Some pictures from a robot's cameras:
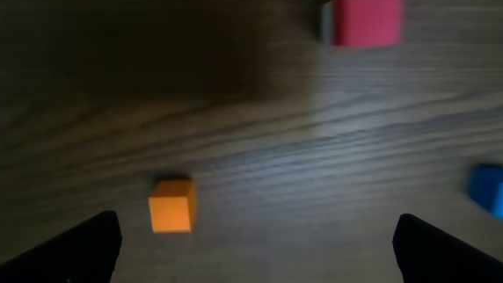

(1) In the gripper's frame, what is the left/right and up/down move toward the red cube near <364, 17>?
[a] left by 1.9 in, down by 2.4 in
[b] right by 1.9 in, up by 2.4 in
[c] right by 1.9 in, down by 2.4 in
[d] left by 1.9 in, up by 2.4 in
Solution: b
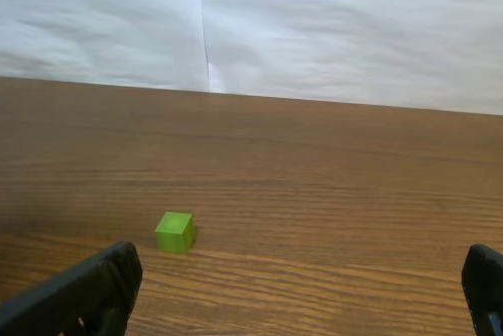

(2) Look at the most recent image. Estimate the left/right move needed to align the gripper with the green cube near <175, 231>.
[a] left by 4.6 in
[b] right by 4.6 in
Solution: a
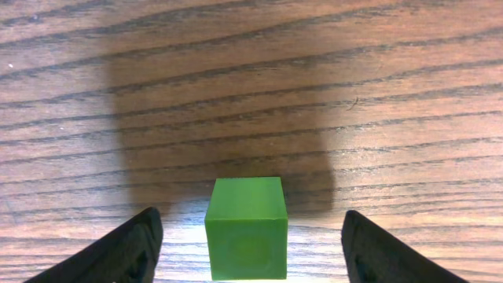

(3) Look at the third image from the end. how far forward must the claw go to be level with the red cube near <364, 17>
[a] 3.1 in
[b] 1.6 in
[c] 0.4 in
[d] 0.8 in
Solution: a
